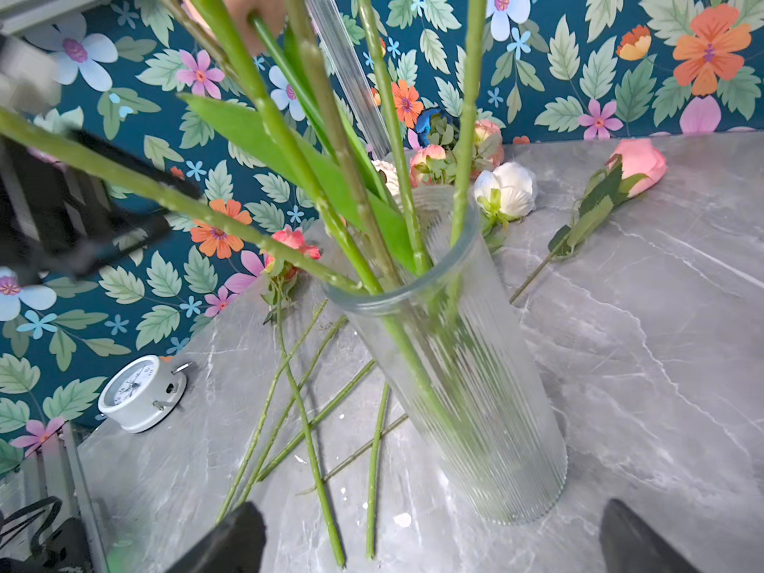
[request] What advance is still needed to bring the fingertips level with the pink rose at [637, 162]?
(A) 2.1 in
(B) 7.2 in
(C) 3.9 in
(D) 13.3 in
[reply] (D)
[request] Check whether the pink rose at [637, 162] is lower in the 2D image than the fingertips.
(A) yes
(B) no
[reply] (B)
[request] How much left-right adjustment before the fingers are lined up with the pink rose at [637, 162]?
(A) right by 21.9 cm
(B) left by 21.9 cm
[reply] (A)
